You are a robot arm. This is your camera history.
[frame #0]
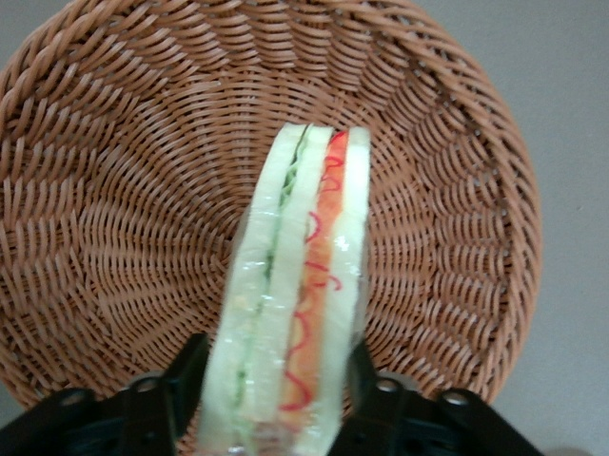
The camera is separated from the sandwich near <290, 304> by 141mm.
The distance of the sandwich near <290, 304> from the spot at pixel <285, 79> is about 132mm.
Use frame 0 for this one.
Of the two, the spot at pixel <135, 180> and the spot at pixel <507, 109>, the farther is the spot at pixel <135, 180>.
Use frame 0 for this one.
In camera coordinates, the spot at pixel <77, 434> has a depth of 99mm.
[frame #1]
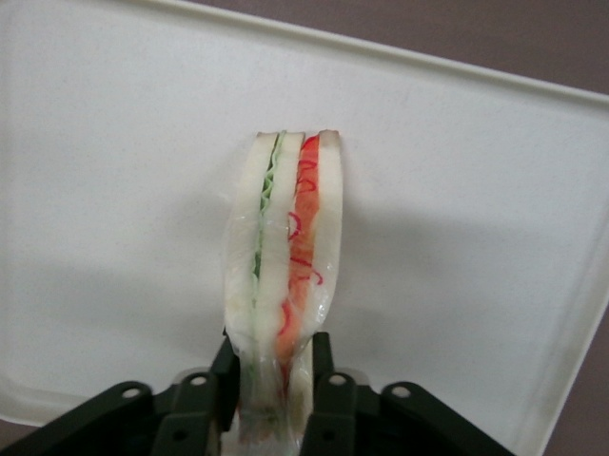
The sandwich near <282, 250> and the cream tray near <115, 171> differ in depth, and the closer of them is the sandwich.
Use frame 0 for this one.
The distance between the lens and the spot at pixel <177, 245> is 227mm.
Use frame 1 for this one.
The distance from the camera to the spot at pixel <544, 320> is 237mm.
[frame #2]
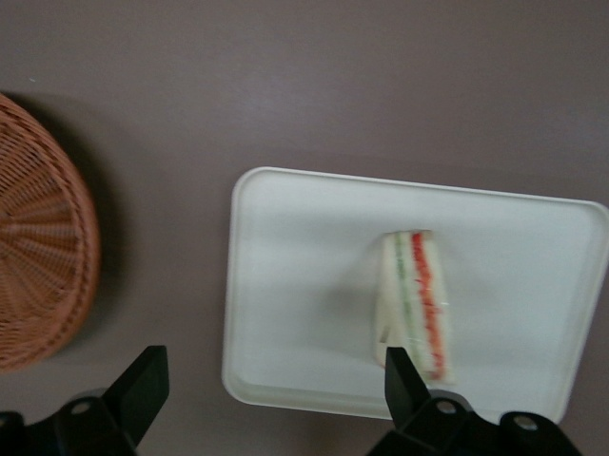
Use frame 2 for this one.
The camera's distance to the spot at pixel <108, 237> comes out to 392mm.
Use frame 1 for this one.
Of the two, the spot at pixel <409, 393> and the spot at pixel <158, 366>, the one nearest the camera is the spot at pixel <409, 393>.
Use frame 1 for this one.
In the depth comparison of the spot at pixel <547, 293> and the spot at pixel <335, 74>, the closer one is the spot at pixel <335, 74>.
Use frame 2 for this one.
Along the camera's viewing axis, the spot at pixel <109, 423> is 97mm out.
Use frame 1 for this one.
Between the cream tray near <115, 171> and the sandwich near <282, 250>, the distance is 127mm.
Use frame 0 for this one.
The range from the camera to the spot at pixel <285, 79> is 208mm.
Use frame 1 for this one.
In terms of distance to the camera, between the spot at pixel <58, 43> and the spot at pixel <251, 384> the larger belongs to the spot at pixel <58, 43>.
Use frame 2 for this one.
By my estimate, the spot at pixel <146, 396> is 127mm from the camera.
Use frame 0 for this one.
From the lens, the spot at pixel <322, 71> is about 202mm away.
